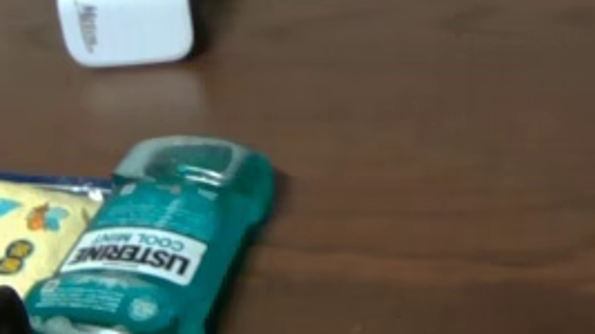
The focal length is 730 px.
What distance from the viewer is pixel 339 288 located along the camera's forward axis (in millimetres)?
330

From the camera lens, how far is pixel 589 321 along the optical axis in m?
0.297

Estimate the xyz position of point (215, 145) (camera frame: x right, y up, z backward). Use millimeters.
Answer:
(-39, 11, -365)

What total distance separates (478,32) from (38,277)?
0.324m

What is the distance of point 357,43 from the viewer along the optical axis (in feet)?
1.655

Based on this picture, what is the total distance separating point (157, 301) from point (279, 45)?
27.0 cm

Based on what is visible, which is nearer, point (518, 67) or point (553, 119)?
point (553, 119)

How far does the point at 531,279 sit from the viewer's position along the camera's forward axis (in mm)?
318

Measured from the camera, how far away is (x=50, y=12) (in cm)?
60.0

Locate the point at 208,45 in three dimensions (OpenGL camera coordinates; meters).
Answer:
(-0.063, 0.088, -0.525)

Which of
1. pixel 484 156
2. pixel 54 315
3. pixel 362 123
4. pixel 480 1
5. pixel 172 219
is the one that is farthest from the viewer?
pixel 480 1

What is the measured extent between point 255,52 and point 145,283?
0.255 metres

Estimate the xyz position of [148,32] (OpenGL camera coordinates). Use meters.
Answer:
(-0.098, 0.091, -0.488)

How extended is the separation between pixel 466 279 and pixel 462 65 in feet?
0.609

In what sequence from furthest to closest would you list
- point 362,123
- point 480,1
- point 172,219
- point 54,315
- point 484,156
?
point 480,1, point 362,123, point 484,156, point 172,219, point 54,315

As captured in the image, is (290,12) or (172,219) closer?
(172,219)

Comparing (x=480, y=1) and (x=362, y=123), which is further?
(x=480, y=1)

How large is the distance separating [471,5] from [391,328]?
30.5cm

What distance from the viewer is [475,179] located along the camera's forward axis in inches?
14.74

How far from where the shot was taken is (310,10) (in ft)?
1.821

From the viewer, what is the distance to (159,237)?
0.309 m

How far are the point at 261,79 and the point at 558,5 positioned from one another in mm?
229

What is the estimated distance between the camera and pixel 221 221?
332mm
